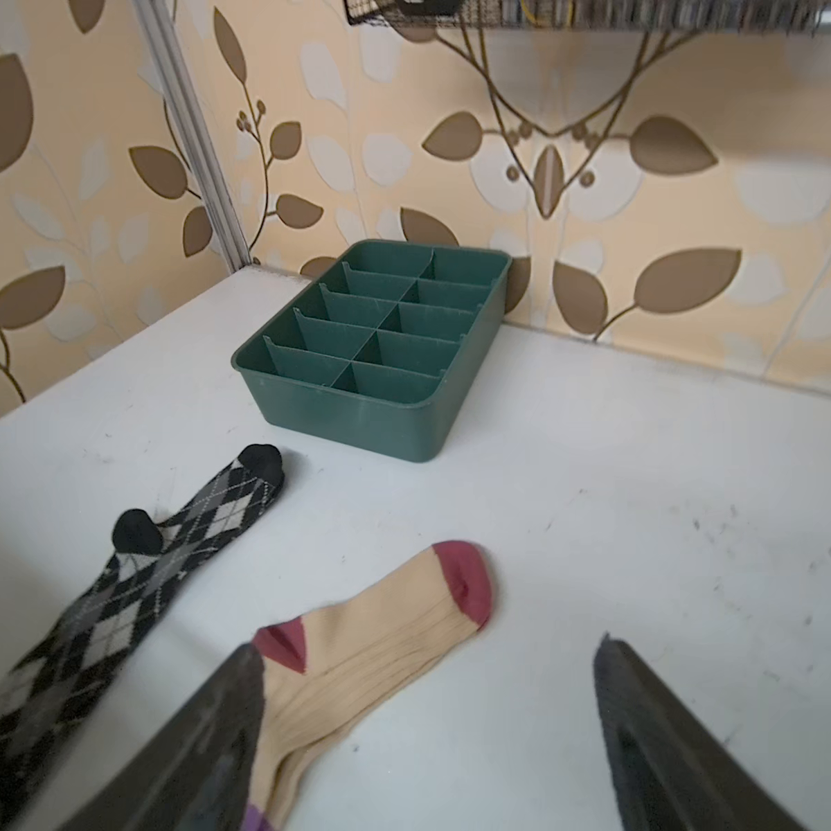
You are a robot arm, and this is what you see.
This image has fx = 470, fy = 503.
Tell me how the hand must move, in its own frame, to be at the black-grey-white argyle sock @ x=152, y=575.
left: 23.5 cm, down: 21.5 cm and forward: 23.4 cm

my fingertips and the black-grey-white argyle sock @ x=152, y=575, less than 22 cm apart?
no

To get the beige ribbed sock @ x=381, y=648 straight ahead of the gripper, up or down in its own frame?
down

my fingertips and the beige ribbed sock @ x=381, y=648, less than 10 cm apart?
no

